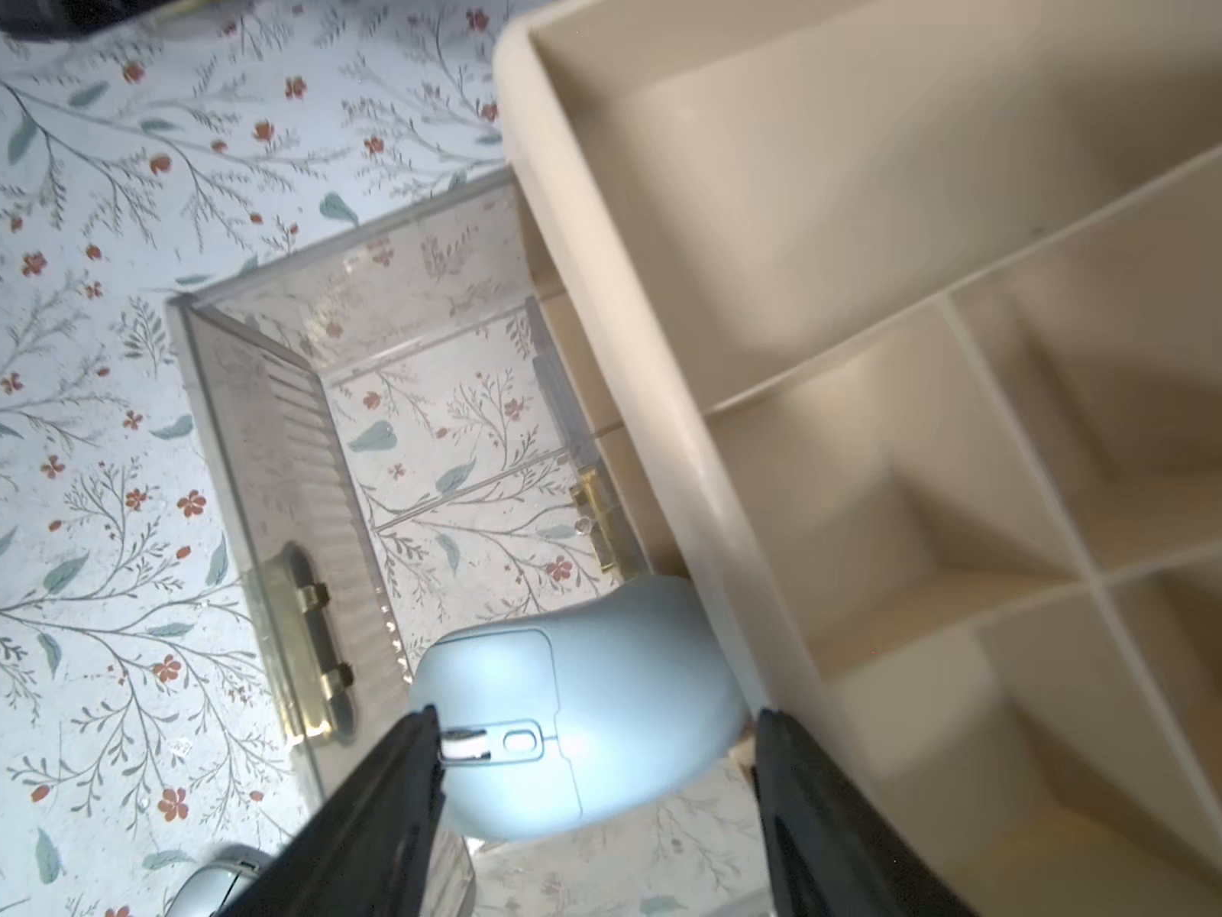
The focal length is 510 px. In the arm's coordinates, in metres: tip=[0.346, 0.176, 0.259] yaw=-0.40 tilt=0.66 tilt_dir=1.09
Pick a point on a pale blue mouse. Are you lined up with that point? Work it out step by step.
Pale blue mouse: pixel (606, 659)
Where the gripper would land, going straight down: (595, 682)
Gap right in the image ≈ 0.003 m
Gap up in the image ≈ 0.005 m
Image right, in the arm's axes = (cos(yaw), sin(yaw)) = (cos(-0.40), sin(-0.40)) = (0.921, -0.389)
Image up, in the arm's axes = (-sin(yaw), cos(yaw)) = (0.389, 0.921)
Move = gap right · image right + gap up · image up = 0.003 · (0.921, -0.389) + 0.005 · (0.389, 0.921) = (0.005, 0.003) m
New position = tip + move = (0.346, 0.176) + (0.005, 0.003) = (0.351, 0.179) m
Length of the move = √(0.005² + 0.003²) = 0.006 m
Lined up (within 0.02 m)? 0.006 < 0.02, so yes
